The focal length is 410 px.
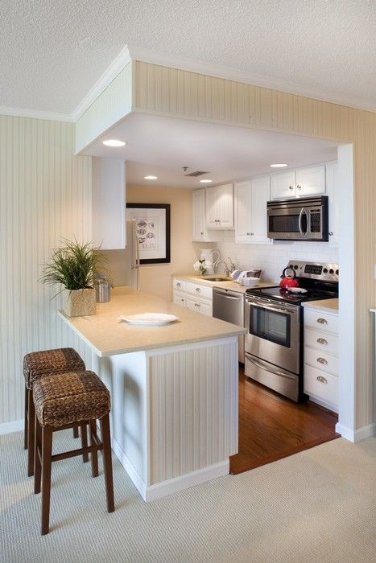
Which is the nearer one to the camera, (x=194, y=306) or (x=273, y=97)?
(x=273, y=97)

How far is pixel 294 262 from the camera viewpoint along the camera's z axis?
4523 millimetres

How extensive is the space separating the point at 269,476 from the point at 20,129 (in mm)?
2938

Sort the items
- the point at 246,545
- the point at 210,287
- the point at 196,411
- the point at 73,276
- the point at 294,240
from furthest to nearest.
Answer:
the point at 210,287 > the point at 294,240 > the point at 73,276 > the point at 196,411 > the point at 246,545

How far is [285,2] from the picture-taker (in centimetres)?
167

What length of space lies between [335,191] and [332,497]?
8.00 ft

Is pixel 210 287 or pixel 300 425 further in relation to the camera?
pixel 210 287

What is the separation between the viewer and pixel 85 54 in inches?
83.4

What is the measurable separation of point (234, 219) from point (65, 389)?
3.37 meters

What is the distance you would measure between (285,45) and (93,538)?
2.60 m

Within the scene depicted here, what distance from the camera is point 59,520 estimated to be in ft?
7.14

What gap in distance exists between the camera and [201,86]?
227cm

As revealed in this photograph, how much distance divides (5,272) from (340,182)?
2.55 m

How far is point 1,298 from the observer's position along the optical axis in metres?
3.07

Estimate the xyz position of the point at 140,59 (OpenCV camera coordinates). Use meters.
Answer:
(-0.24, -1.11, 2.08)

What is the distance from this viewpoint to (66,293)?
304 cm

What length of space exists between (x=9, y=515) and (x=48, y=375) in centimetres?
75

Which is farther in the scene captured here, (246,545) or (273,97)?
(273,97)

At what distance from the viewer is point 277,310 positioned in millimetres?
3867

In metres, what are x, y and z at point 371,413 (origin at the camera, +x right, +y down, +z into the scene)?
(1.38, 0.99, 3.11)

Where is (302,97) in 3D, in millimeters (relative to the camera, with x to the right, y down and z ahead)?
(727, -1170, 2635)

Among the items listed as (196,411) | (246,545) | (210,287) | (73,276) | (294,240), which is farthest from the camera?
(210,287)

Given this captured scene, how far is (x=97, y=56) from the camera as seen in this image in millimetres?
2146
